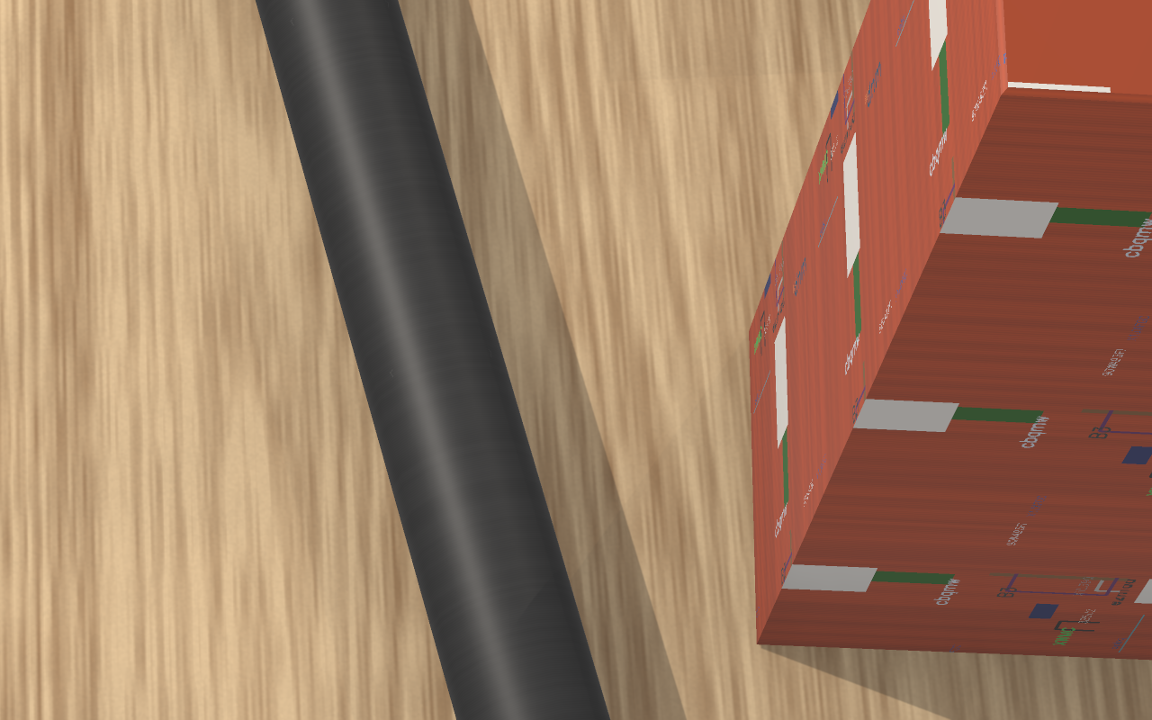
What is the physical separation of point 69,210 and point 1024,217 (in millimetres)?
224

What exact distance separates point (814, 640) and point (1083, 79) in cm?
19.4

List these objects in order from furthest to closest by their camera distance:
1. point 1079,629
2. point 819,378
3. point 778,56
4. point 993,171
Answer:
point 778,56 > point 1079,629 > point 819,378 > point 993,171

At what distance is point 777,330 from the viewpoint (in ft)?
2.252

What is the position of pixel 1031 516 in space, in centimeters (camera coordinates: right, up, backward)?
(7.3, -2.5, -64.2)

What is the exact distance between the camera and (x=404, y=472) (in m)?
0.678

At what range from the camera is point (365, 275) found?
69.0 centimetres

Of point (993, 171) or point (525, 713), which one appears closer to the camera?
point (993, 171)

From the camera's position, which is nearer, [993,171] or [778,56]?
[993,171]

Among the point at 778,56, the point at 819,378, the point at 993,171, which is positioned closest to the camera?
the point at 993,171

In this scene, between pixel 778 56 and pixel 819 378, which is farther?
pixel 778 56

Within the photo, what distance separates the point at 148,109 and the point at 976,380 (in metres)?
0.193

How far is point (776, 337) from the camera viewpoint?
687 mm

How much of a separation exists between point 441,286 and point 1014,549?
10.9 centimetres

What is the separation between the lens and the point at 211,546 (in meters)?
0.689

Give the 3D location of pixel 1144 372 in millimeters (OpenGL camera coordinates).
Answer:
(84, -2, -592)

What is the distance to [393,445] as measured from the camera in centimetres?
68.1

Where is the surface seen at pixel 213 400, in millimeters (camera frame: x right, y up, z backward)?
(-63, -7, -701)

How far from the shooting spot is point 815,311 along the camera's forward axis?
0.648 metres

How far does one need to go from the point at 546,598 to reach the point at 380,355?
5.3 cm

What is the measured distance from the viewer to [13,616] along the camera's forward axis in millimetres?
680

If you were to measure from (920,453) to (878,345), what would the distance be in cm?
3.2

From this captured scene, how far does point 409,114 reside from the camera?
2.303 ft
